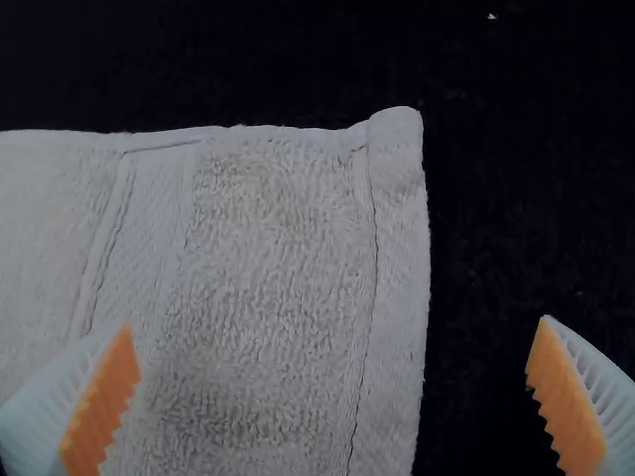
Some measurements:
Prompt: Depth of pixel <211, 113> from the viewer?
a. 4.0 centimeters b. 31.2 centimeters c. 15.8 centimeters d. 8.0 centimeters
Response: c.

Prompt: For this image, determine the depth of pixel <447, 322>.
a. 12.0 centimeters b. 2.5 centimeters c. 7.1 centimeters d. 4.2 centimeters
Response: a.

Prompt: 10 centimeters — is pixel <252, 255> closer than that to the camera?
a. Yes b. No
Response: b.

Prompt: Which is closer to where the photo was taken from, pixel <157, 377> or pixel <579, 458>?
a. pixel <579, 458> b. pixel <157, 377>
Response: a.

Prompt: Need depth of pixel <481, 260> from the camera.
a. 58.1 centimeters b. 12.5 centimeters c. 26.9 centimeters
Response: b.

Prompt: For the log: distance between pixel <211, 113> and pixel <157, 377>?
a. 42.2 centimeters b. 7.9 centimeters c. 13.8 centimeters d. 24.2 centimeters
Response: b.

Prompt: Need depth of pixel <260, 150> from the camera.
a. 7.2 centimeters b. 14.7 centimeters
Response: b.

